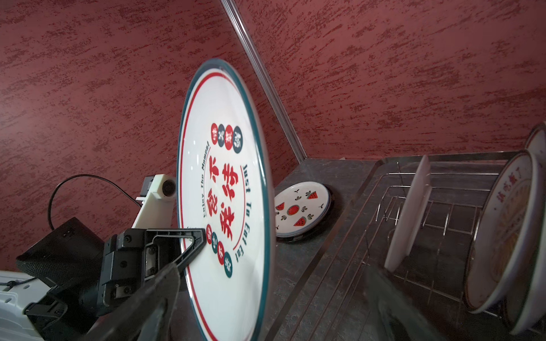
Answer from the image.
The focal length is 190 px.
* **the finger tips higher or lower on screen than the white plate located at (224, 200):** Lower
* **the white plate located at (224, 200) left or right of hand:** Left
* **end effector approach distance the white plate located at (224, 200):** 66 mm
